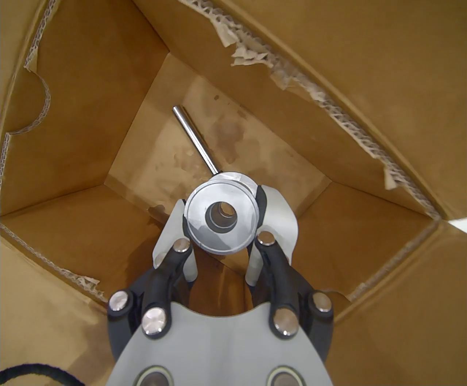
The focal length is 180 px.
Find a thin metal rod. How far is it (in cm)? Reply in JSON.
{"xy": [179, 112], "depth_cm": 23.2}
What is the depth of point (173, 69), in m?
0.229
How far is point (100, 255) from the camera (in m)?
0.189
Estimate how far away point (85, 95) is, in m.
0.158
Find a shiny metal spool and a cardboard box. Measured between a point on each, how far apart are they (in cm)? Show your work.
Shiny metal spool: at (219, 232), depth: about 11.1 cm
Cardboard box: at (333, 116), depth: about 10.3 cm
Gap across the image: about 10.0 cm
Depth gap = 11.1 - 10.3 = 0.8 cm
Total distance = sqrt(gap across the image^2 + depth gap^2) = sqrt(10.0^2 + 0.8^2) = 10.0 cm
